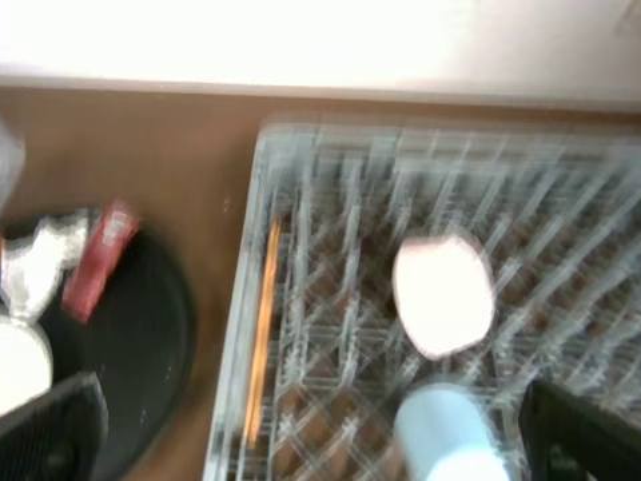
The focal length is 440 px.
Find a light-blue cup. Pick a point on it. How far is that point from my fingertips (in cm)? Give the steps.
Where the fingertips would meet: at (305, 398), depth ≈ 9.5 cm
Light-blue cup: at (445, 438), depth ≈ 32.0 cm
Ahead = object depth − fingertip depth = 32.0 − 9.5 = 22.5 cm
Right of the fingertips ≈ 10.4 cm
Down from the fingertips ≈ 11.3 cm
Straight-line distance = √(ahead² + right² + down²) = √(22.5² + 10.4² + 11.3²) = 27.2 cm
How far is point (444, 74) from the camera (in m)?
0.66
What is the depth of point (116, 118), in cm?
67.3
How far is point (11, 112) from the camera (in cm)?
68.4
